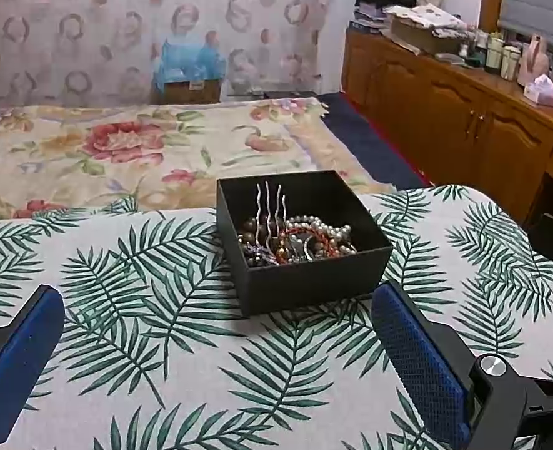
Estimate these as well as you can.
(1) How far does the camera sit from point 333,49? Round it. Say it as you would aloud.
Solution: eighty-six inches
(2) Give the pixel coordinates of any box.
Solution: 304,244
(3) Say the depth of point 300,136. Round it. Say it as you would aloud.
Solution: fifty inches
